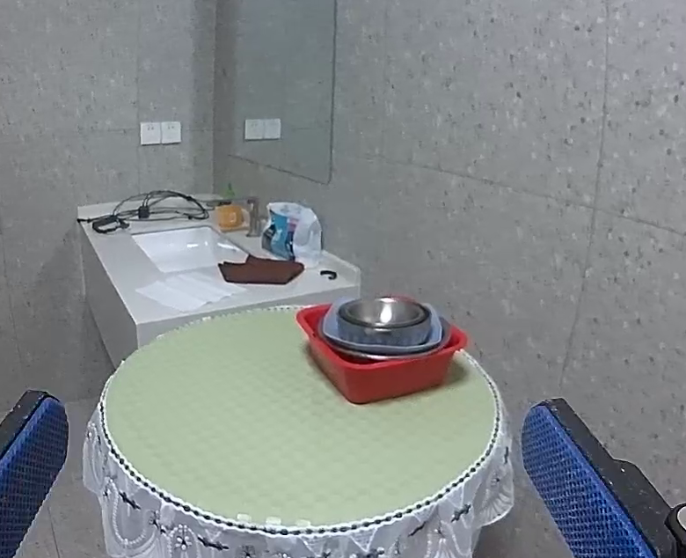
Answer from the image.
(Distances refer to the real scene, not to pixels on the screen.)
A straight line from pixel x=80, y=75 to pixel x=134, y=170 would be 479 mm long.
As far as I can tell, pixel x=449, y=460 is 746 mm from the camera.
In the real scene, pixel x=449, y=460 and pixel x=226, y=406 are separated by 356 mm, point to point.
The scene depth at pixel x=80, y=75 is 1923 mm.
